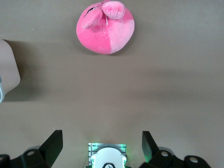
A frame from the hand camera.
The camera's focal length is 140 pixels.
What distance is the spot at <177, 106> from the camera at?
24.4 inches
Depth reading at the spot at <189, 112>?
24.9 inches
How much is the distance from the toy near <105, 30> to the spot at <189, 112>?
21.2 inches
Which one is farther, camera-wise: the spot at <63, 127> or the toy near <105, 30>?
the spot at <63, 127>
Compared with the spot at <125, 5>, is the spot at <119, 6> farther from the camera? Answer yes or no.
no
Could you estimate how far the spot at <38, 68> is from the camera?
21.7 inches
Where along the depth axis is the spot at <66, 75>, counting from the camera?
22.2 inches
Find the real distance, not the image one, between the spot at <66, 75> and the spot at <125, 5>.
13.8 inches
